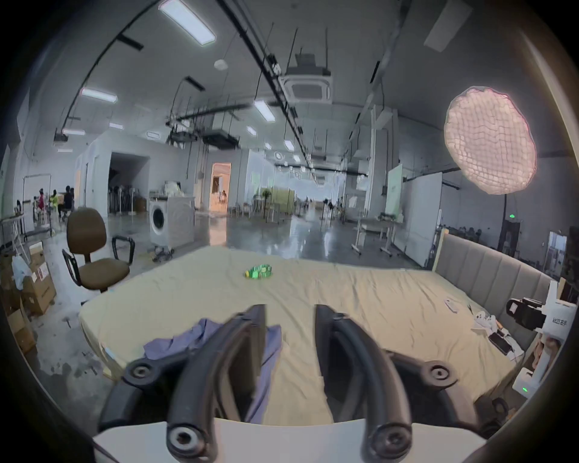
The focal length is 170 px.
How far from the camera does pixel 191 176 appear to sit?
259.87 inches

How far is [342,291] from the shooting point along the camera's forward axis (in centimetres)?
83.8

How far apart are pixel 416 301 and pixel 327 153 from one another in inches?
325.13

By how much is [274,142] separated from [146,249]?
280.54 inches

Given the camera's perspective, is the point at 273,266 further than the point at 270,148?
No

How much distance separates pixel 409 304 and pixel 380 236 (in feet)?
14.76

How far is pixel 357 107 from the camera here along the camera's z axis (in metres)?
5.36

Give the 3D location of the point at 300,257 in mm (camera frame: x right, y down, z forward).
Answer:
(181, 419, 2790)

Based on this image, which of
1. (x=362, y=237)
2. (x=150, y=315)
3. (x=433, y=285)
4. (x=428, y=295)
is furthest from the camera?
(x=362, y=237)

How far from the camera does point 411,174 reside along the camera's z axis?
653.8 centimetres

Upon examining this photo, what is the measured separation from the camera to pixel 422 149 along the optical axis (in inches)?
232.30

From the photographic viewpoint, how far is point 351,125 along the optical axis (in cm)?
668.0

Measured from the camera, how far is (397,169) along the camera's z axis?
3644mm

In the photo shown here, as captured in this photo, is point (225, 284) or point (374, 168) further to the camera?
point (374, 168)

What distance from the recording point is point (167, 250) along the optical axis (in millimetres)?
2088

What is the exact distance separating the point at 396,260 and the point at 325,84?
12.187 ft

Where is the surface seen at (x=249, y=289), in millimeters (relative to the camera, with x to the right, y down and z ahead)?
(-190, 271, 776)

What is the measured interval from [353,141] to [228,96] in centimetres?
578.0

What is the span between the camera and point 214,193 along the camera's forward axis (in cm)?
721.2

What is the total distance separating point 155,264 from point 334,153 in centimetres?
829.0

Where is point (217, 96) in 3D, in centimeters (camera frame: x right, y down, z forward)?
(-283.4, -535.8, 499.4)

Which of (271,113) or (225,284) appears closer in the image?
(225,284)

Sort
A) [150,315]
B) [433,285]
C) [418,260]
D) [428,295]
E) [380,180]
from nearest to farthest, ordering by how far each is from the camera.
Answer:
[150,315] → [428,295] → [433,285] → [418,260] → [380,180]
